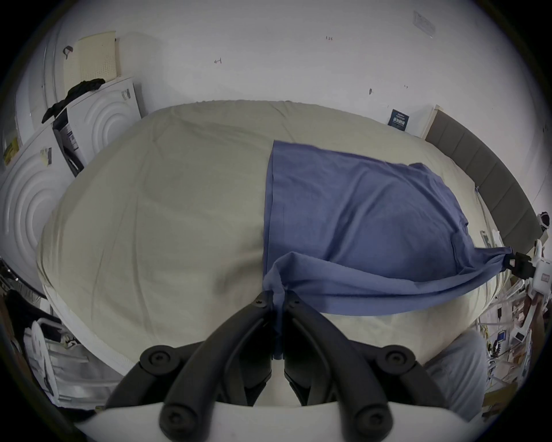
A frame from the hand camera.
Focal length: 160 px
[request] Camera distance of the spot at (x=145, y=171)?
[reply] 12.0 inches
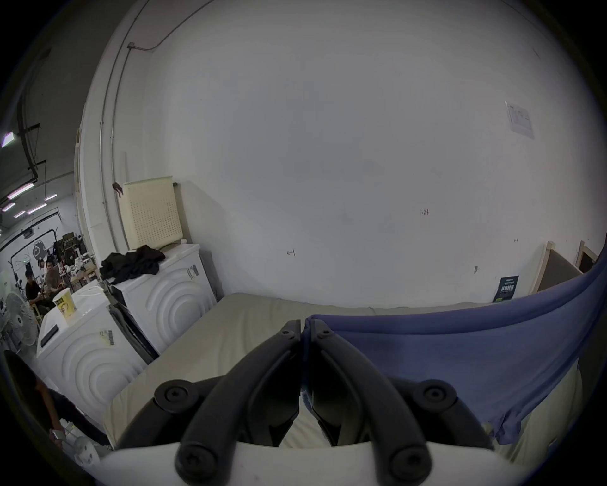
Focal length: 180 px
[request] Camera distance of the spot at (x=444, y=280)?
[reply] 28.3 inches
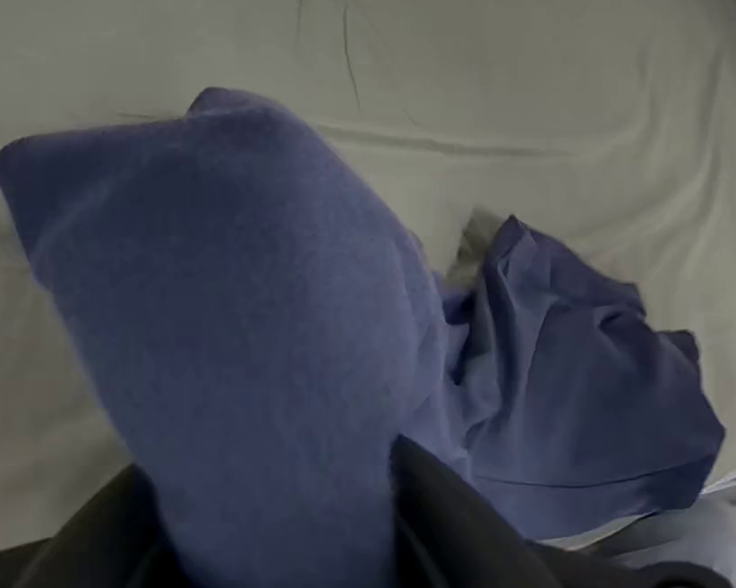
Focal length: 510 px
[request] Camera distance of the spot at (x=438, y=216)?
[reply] 11.9 inches
